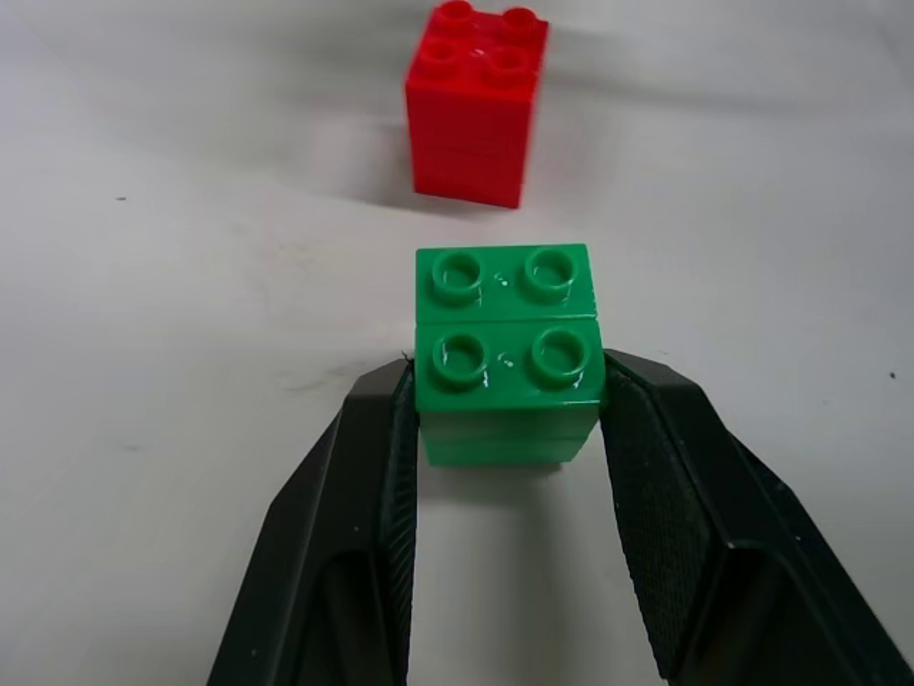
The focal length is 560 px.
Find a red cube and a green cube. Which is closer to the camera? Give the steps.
Red cube: pixel (477, 63), depth: about 13.6 cm
Green cube: pixel (509, 349), depth: about 9.4 cm
Depths: 9.4 < 13.6
Closer: green cube
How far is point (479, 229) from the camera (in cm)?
15.7
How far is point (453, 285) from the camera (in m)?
0.10
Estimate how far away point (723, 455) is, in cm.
6.6
